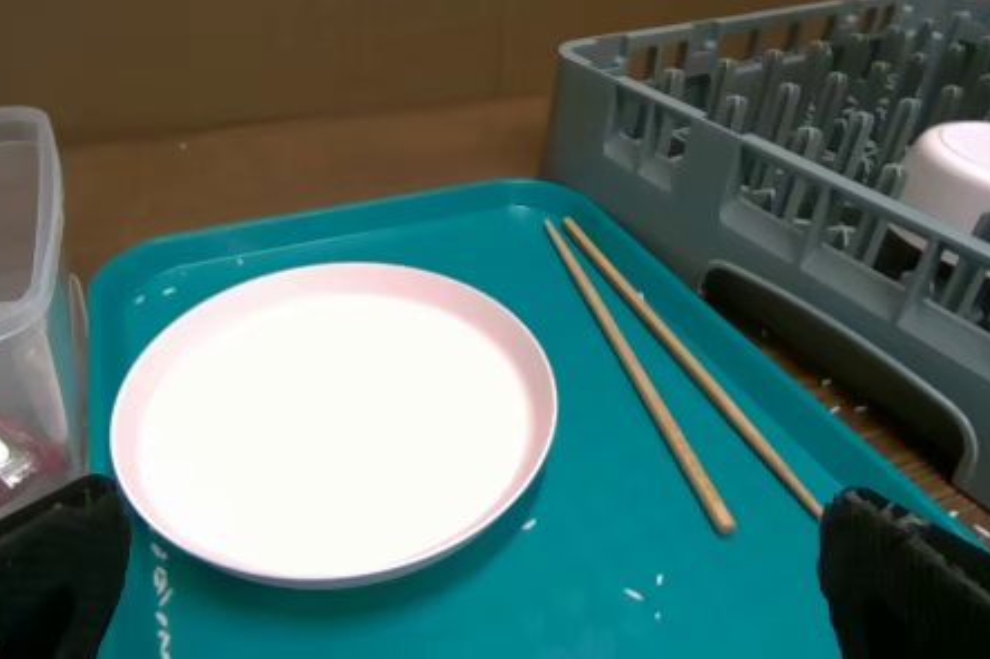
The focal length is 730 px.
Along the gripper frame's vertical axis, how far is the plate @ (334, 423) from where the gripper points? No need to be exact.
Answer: 13 cm down
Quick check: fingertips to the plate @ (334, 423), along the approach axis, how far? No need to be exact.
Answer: 18 cm
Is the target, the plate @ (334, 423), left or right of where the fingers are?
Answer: left
